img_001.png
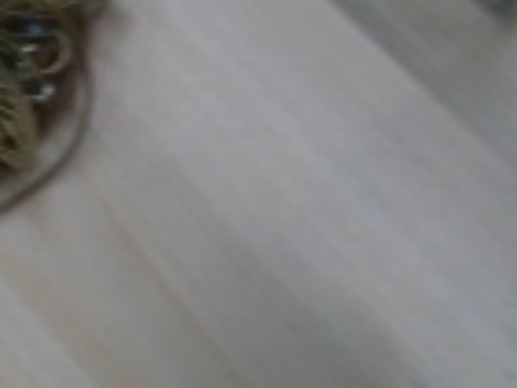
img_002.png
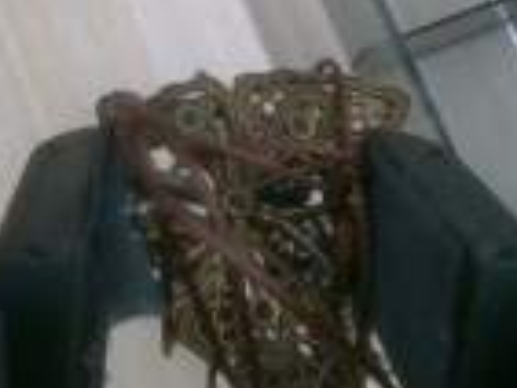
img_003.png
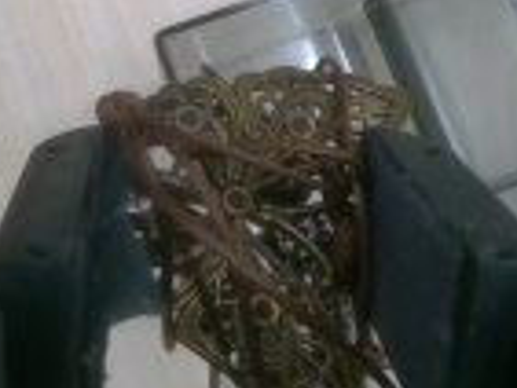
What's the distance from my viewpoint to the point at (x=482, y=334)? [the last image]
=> Around 3.0 inches.
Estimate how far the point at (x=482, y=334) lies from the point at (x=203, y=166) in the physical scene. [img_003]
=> They're about 1.5 inches apart.
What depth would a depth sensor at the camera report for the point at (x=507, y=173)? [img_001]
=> It's about 6.3 inches away.
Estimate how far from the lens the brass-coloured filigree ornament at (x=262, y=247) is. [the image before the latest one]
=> Its depth is about 3.9 inches.
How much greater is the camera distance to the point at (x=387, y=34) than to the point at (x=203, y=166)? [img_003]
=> About 5.1 inches.
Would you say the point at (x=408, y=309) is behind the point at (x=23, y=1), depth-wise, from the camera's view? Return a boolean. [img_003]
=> False
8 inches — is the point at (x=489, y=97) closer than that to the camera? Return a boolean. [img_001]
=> True
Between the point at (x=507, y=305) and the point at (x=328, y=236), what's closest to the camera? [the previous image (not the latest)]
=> The point at (x=507, y=305), it seems.
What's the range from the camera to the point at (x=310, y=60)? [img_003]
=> Looks like 8.9 inches.
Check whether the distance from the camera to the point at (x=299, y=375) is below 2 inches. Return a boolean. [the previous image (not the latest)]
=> False
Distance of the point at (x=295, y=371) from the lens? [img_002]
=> About 4.0 inches from the camera.
